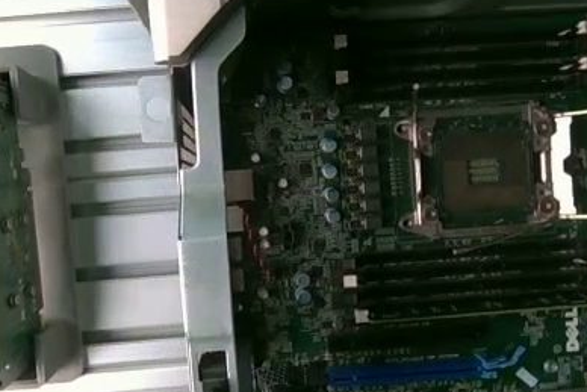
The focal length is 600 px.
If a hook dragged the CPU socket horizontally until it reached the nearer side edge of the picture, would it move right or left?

right

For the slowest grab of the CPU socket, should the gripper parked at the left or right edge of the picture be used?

left

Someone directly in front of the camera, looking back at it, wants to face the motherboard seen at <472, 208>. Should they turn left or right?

left

